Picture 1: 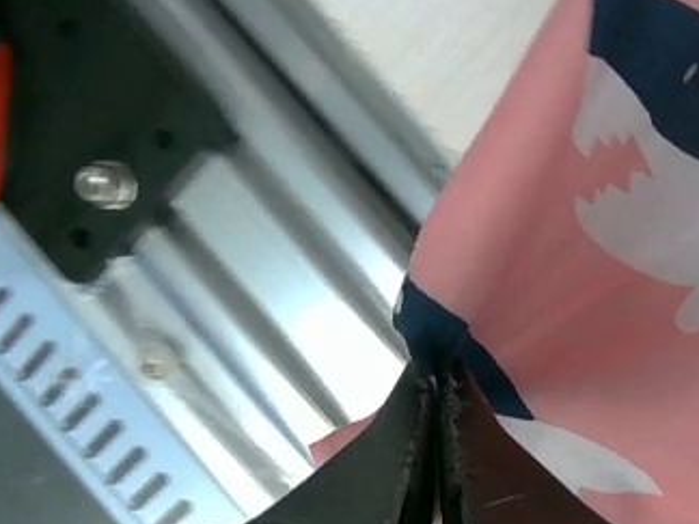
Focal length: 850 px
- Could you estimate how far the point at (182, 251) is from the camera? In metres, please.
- Roughly 0.267 metres from the viewpoint.
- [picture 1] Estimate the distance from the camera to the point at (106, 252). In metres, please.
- Somewhere near 0.268 metres.
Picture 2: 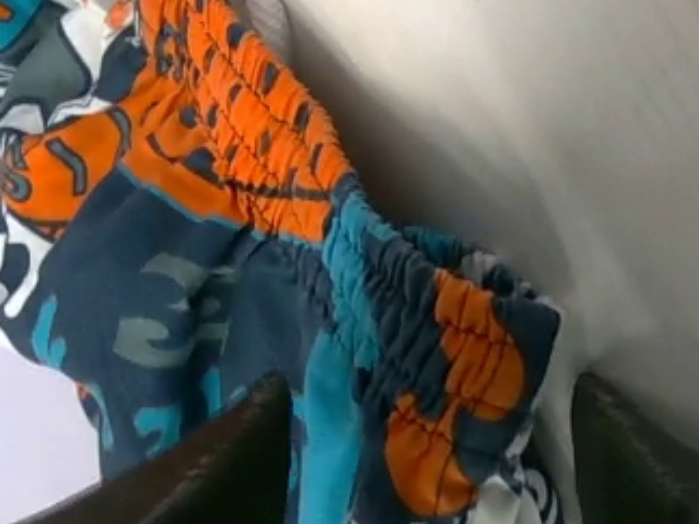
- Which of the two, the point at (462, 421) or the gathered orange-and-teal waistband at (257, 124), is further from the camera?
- I think the gathered orange-and-teal waistband at (257, 124).
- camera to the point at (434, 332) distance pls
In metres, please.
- 0.126 metres, roughly.
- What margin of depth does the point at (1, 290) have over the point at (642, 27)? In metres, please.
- by 0.183 metres
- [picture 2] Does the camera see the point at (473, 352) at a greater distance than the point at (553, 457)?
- no
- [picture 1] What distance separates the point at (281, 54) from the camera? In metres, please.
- Around 0.252 metres.
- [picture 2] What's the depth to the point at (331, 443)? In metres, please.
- The point at (331, 443) sits about 0.148 metres away.
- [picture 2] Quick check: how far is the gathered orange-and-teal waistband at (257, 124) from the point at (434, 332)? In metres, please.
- roughly 0.069 metres
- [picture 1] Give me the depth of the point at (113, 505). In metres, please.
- About 0.289 metres from the camera.
